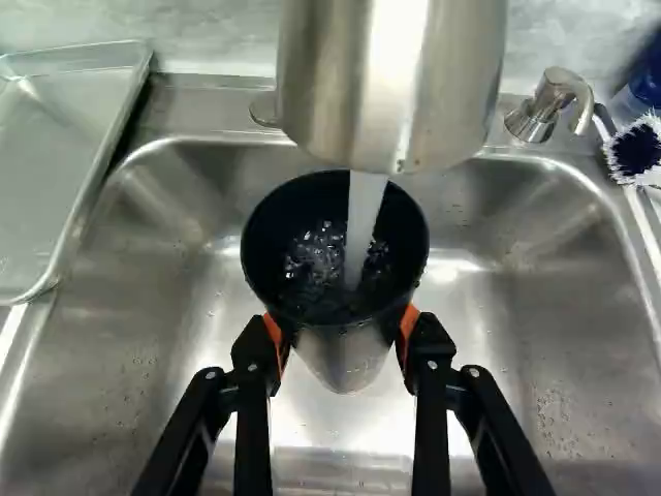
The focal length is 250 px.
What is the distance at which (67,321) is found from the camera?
0.724ft

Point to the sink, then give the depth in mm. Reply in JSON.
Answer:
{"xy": [501, 321], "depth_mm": 393}

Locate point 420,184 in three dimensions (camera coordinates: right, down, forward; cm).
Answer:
(10.4, -9.6, 31.8)

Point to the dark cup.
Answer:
(312, 290)

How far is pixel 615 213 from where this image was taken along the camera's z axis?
252 millimetres

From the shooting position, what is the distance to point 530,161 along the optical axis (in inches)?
10.99

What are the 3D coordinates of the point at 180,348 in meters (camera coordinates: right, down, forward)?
(-0.236, 0.132, 0.362)

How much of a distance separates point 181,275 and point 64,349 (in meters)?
0.159

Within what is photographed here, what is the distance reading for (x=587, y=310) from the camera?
28.1 centimetres

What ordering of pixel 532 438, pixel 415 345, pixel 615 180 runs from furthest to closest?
1. pixel 532 438
2. pixel 615 180
3. pixel 415 345

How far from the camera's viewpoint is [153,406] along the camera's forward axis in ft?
1.058

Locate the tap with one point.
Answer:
(392, 84)

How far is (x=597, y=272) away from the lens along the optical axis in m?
0.272

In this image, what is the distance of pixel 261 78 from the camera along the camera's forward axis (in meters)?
0.310

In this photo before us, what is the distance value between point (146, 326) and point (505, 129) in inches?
19.74

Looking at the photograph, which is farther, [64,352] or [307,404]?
[307,404]

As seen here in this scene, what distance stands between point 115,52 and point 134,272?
275mm

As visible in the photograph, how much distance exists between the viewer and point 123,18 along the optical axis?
0.875 ft

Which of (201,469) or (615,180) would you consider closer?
(201,469)

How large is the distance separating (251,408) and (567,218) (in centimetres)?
38.5
